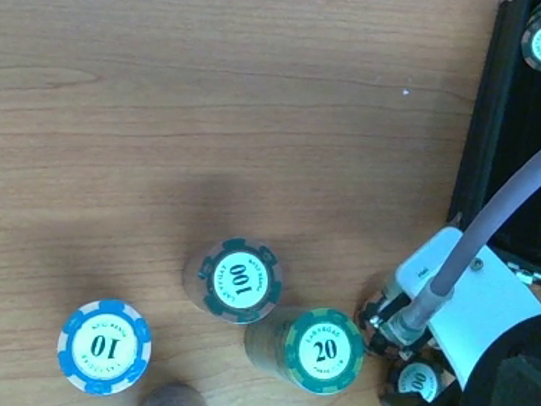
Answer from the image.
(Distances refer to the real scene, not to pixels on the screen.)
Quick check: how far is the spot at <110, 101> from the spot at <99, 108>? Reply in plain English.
Measured in 3D, the distance from the spot at <110, 101> to the spot at <99, 108> is 0.7 cm.
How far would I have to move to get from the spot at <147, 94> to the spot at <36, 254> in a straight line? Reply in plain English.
Measured point to point, the spot at <147, 94> and the spot at <36, 254> are 11.2 cm apart.
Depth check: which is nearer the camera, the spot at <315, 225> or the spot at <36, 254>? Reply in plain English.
Between the spot at <36, 254> and the spot at <315, 225>, the nearer to the camera turns out to be the spot at <36, 254>.
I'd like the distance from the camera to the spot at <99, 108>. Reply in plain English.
The camera's distance to the spot at <99, 108> comes out to 32.3 cm.
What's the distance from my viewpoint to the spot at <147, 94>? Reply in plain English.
From where the picture was taken, the spot at <147, 94> is about 33.2 cm away.
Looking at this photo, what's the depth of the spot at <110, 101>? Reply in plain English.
Along the camera's viewing axis, the spot at <110, 101> is 32.5 cm out.
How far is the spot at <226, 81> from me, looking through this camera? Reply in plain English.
In this image, the depth of the spot at <226, 81> is roughly 34.7 cm.
